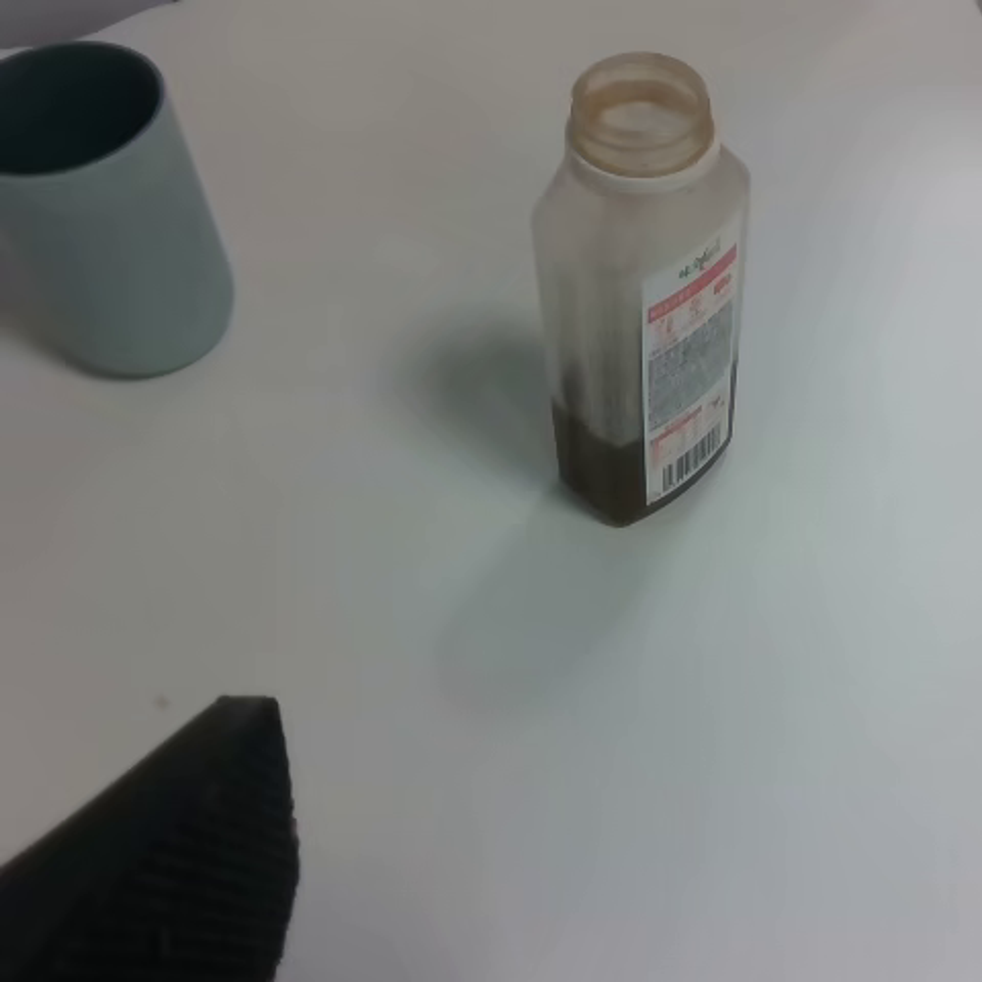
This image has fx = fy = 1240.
sensor-to-bottle at pixel (637, 305) distance: 33.9 cm
estimated width of the bottle at pixel (637, 305): 6.1 cm
